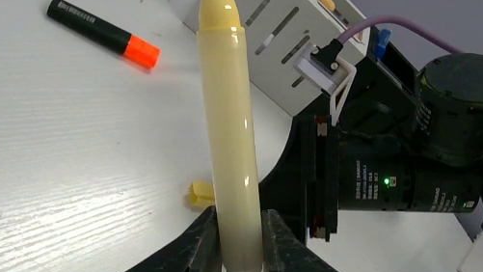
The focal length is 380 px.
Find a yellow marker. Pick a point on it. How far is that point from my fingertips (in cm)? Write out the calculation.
Where the fingertips would meet: pixel (242, 215), depth: about 14.9 cm
Yellow marker: pixel (221, 36), depth: about 11.0 cm
Forward = object depth - fingertip depth = 11.0 - 14.9 = -3.9 cm
Right of the fingertips: about -0.5 cm
Down from the fingertips: about -5.7 cm
Straight-line distance = sqrt(forward^2 + right^2 + down^2) = sqrt((-3.9)^2 + (-0.5)^2 + (-5.7)^2) = 6.9 cm
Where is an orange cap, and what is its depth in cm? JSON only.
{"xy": [140, 52], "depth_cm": 37.3}
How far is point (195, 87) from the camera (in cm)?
42.0
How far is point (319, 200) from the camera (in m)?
0.283
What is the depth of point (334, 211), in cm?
28.1
